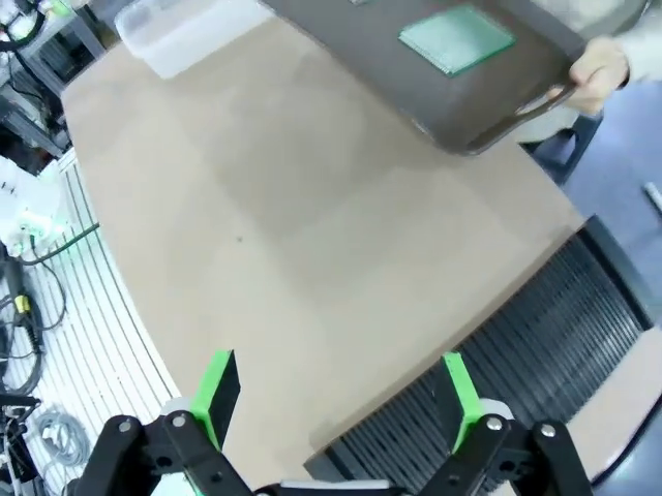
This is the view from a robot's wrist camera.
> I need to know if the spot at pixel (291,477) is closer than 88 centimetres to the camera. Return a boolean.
True
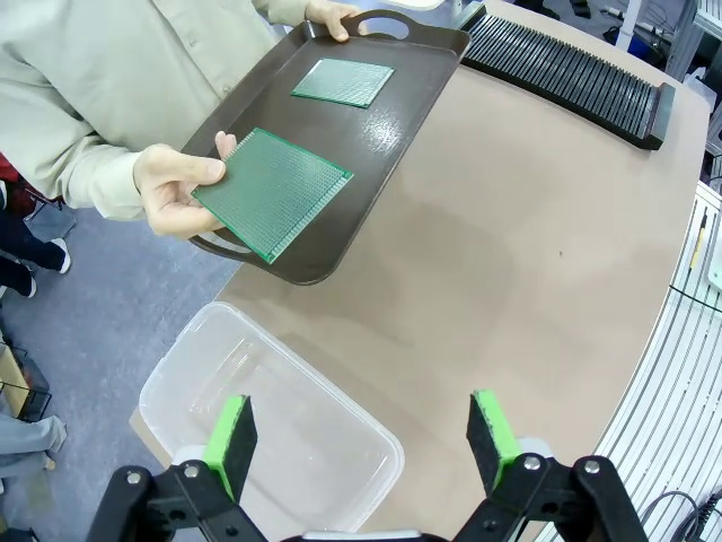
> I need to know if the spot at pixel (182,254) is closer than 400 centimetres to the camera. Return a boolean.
True
